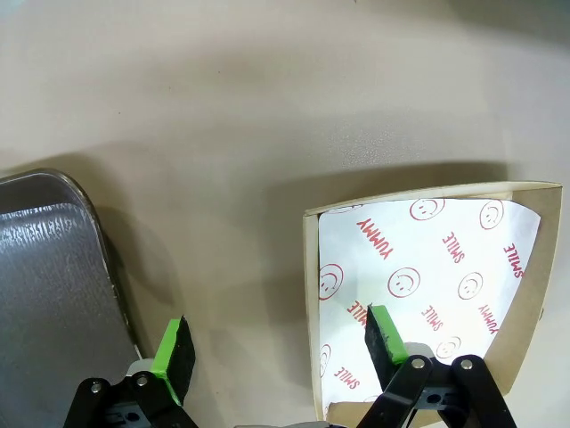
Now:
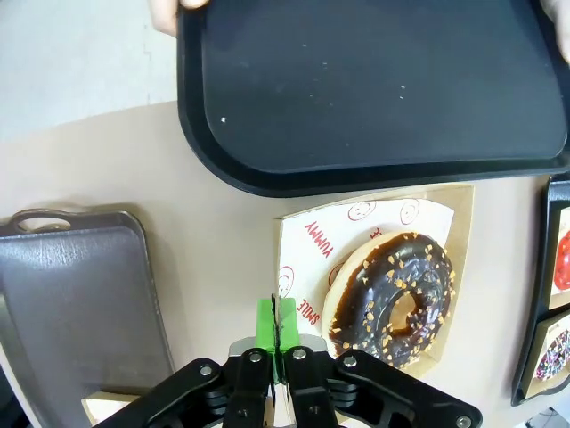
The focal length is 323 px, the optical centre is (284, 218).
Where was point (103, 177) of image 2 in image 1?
[29, 109]
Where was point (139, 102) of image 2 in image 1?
out of view
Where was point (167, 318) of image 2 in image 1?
hidden
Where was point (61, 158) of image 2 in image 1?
out of view
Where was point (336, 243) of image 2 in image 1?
moved
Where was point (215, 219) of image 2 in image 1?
[260, 177]
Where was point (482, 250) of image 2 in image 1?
out of view
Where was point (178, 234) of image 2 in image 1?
[178, 215]
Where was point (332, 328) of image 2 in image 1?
out of view
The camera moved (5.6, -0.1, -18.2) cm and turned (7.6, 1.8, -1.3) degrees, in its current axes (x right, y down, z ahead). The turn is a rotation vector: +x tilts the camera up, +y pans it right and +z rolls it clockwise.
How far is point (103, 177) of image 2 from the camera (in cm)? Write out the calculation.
In image 1: (29, 109)
Lens distortion: too large to triangulate
Depth by eye ≈ 31.2 cm
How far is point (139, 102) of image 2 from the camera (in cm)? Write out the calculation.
In image 1: out of view, so can't triangulate
Depth by eye ≈ 30.4 cm
